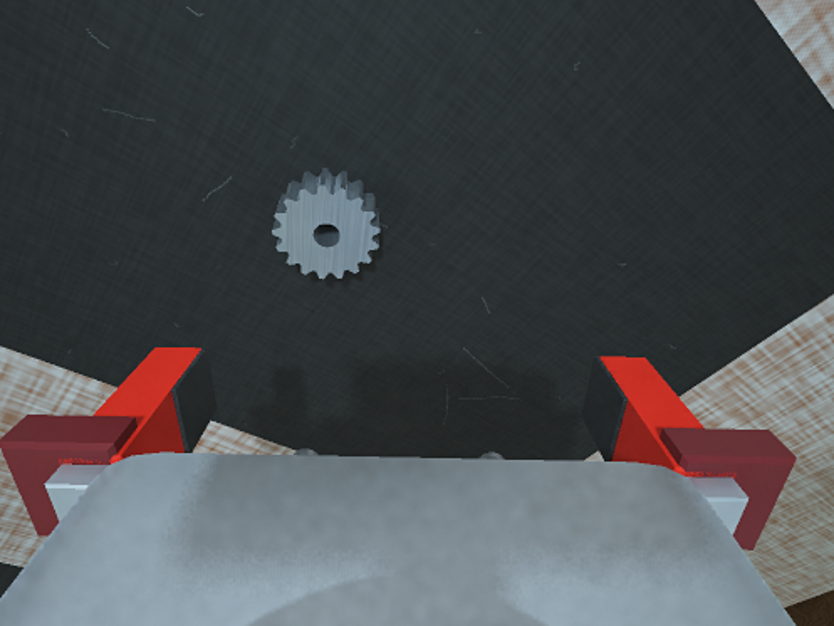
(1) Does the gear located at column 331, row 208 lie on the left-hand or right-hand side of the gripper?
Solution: left
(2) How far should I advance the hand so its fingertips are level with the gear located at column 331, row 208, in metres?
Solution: 0.088 m
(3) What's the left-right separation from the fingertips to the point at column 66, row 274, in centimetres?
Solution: left 16.9 cm
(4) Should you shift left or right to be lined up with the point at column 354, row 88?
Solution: left
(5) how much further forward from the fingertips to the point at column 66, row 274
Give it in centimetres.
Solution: 10.5 cm
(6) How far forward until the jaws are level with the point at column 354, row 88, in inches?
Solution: 3.9 in
